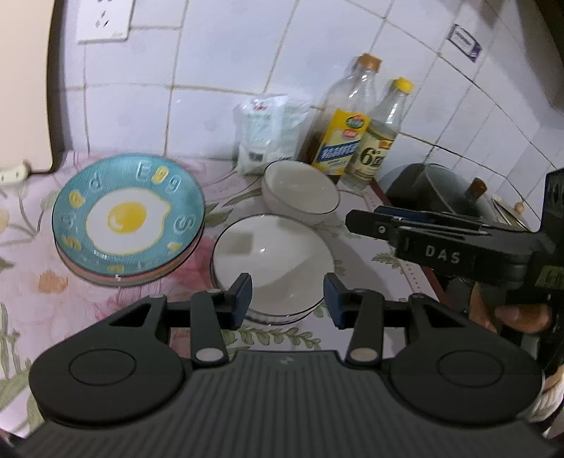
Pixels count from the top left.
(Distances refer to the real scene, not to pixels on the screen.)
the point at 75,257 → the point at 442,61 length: 68.5cm.
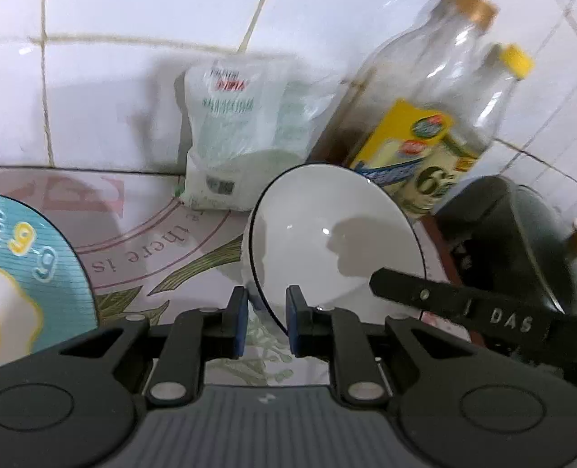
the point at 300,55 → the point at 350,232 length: 14.5cm.
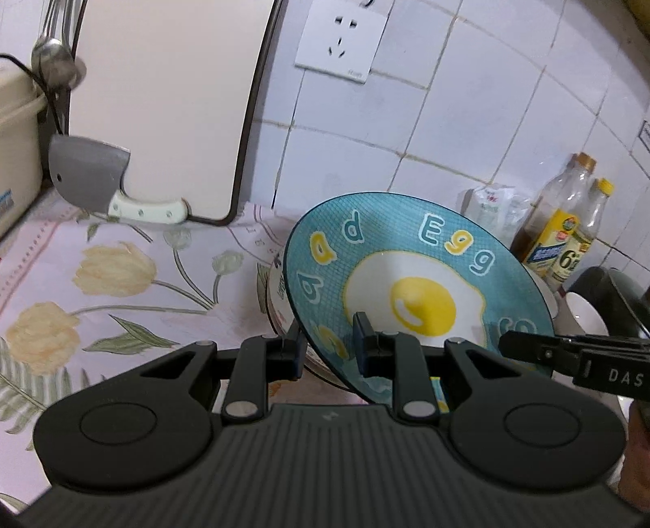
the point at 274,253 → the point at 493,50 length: 38.8cm.
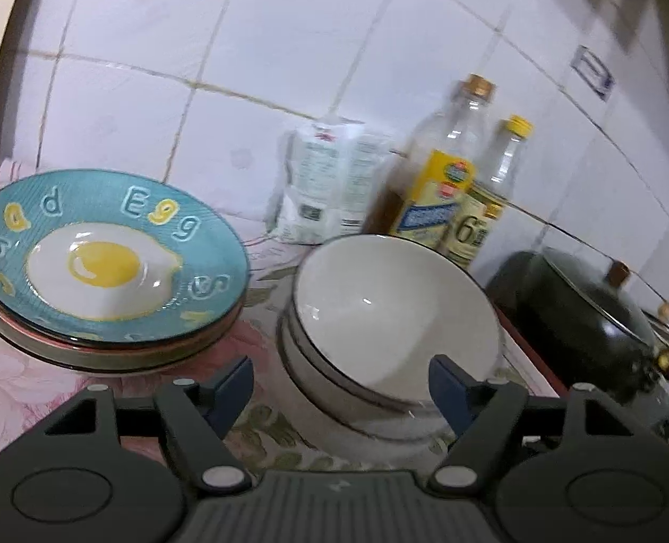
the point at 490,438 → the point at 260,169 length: 40.3cm.
